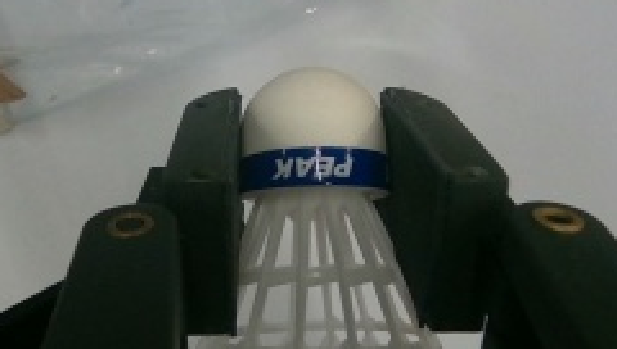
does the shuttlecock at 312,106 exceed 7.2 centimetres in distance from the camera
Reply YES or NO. YES
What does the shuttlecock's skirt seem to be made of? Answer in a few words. White, slightly see-through plastic
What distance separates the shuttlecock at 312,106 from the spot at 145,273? The distance is about 4.5 centimetres.
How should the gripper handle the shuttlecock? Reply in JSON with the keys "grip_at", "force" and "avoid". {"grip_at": "the rounded head", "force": "gentle but firm", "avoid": "squeezing or bending the open skirt"}
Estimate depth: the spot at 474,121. It's about 27.0 centimetres away.
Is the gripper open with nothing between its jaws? No, there is a shuttlecock between its jaws.
